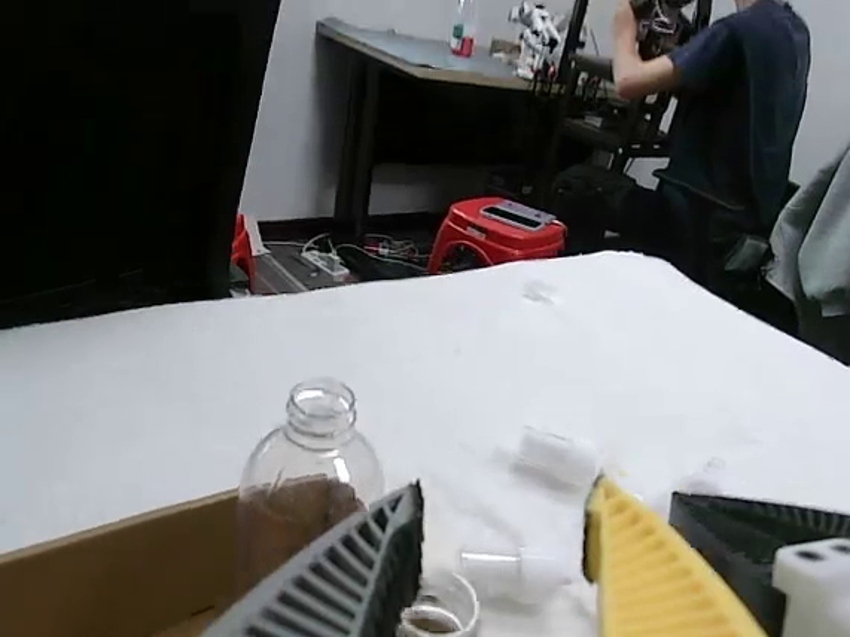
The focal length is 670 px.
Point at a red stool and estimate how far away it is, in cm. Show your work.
Location: (484, 231)
Edges: (436, 238), (557, 221)
Apparent size = √((557 - 436)² + (238 - 221)²) = 122 px
Physical size ≈ 30.2 cm
Distance = focal length × physical size / apparent size = 670 × 30.2 / 122 = 165.9 cm
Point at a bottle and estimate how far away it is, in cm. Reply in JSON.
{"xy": [313, 472], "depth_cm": 18.6}
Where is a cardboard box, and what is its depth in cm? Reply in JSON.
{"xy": [104, 603], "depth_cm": 21.4}
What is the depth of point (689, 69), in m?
1.478
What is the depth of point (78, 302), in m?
0.553
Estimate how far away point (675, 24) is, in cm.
162.7
